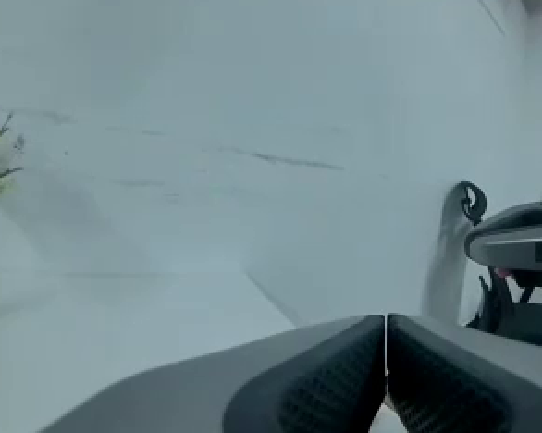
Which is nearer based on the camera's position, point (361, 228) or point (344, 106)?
point (344, 106)

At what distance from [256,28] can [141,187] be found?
0.528m

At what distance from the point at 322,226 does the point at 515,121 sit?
1.926m

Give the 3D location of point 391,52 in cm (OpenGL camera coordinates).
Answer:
(44.2, 67.2, -94.4)

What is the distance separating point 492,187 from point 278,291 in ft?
5.540

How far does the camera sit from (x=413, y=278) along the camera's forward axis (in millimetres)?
1367

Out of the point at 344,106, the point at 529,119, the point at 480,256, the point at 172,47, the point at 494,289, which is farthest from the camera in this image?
the point at 529,119

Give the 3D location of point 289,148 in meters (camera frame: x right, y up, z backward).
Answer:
(0.051, 0.211, -0.882)

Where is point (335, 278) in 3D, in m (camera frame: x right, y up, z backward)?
(0.242, -0.248, -1.090)

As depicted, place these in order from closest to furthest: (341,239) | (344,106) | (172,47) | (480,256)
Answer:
(480,256)
(172,47)
(344,106)
(341,239)

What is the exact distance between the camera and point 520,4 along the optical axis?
4.270 feet

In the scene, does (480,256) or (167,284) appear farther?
(167,284)

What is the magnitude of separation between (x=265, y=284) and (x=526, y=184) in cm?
218.1

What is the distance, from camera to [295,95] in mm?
844

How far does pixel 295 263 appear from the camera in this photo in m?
0.993

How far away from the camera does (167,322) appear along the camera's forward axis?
1.978ft

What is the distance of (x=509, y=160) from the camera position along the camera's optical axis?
1616 millimetres

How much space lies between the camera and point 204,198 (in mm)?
812

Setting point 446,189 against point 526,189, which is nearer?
point 446,189

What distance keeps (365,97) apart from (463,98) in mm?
776

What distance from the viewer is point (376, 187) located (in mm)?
1076

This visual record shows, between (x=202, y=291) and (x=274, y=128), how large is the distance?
49.4 centimetres

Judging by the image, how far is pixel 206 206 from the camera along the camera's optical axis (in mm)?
819
